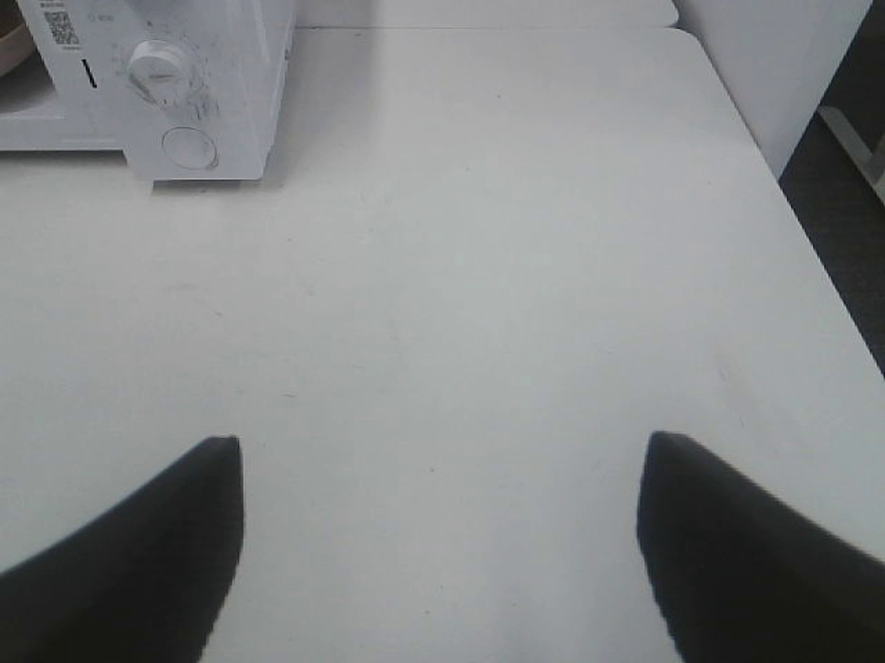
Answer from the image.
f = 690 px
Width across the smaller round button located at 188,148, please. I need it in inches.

1.4 in

